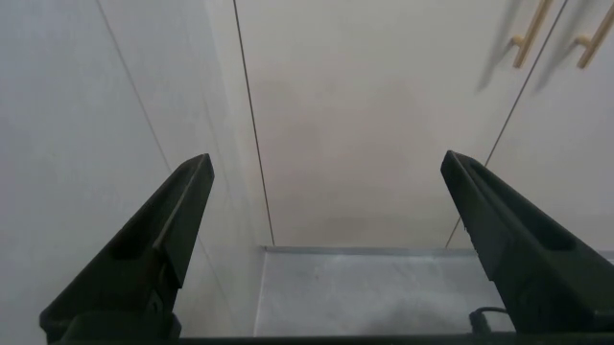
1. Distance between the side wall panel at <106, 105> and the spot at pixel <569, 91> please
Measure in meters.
0.522
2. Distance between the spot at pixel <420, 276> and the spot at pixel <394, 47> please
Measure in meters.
0.625
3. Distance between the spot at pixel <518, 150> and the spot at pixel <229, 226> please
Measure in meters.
0.471
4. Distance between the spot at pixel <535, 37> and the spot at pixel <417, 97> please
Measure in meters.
0.146
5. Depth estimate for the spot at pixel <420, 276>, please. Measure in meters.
0.811
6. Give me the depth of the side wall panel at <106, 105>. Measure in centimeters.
21.2
